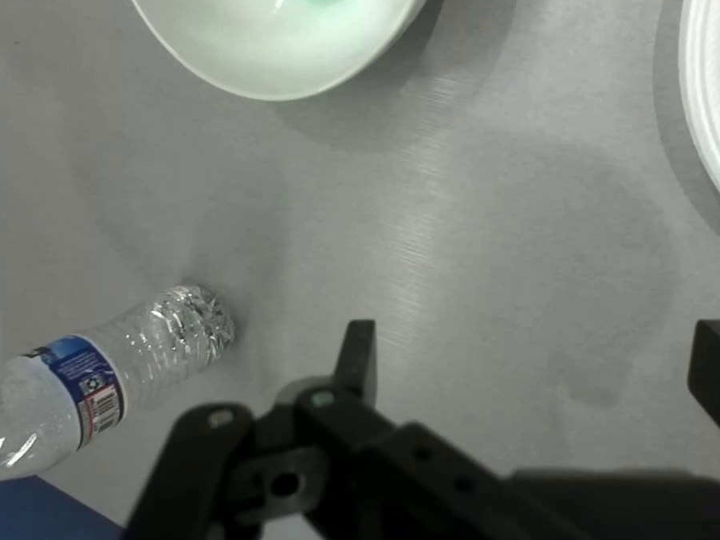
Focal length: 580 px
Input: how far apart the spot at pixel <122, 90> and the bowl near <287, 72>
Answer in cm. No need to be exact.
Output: About 19 cm apart.
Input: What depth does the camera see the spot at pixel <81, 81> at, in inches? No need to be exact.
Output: That's 18 in.
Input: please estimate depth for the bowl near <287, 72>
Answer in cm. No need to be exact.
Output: Its depth is about 30 cm.
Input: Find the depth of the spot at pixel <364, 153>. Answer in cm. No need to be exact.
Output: Roughly 35 cm from the viewpoint.
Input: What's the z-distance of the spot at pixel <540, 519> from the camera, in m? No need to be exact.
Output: I'd estimate 0.07 m.
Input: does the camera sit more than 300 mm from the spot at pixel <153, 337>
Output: yes
